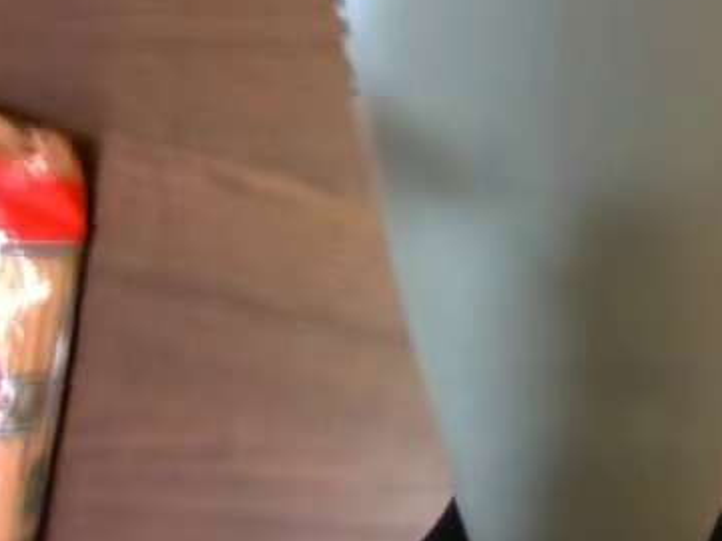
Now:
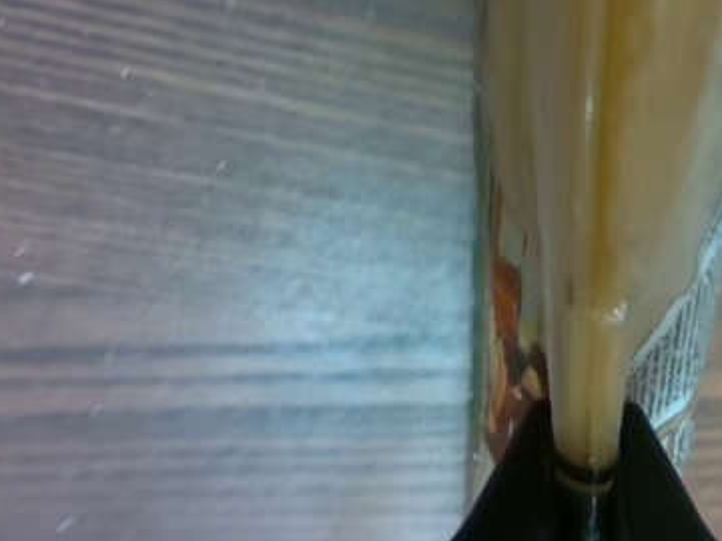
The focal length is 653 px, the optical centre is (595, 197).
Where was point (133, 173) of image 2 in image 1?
[289, 400]
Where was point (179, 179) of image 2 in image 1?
[305, 403]
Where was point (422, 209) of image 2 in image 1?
[398, 422]
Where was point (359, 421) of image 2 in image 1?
[366, 530]
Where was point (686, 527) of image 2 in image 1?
on the gripper
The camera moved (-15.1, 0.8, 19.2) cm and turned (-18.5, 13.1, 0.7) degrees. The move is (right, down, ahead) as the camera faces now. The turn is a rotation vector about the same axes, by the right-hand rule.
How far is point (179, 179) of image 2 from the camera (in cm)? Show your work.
Match in image 1: (305, 403)
Lens distortion: small
Without the rotation = (305, 403) rotated by (18.5, -13.1, -0.7) degrees = (125, 202)
Disparity in x = 125 − 179 = -54 px
Pixels from centre = 125 − 595 = -470 px
Depth = (focal length × move right − pixels from centre × move ahead) / disparity = (653 × (-15.1) − (-470) × 19.2) / (-54) = (-9860.3 − (-9024)) / (-54) = -836.3 / (-54) = 15.5 cm
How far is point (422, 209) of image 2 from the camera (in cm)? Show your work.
Match in image 1: (398, 422)
Lens distortion: small
Without the rotation = (398, 422) rotated by (18.5, -13.1, -0.7) degrees = (238, 216)
Disparity in x = 238 − 422 = -184 px
Pixels from centre = 238 − 595 = -357 px
Depth = (focal length × move right − pixels from centre × move ahead) / disparity = (653 × (-15.1) − (-357) × 19.2) / (-184) = (-9860.3 − (-6854.4)) / (-184) = -3005.9 / (-184) = 16.3 cm
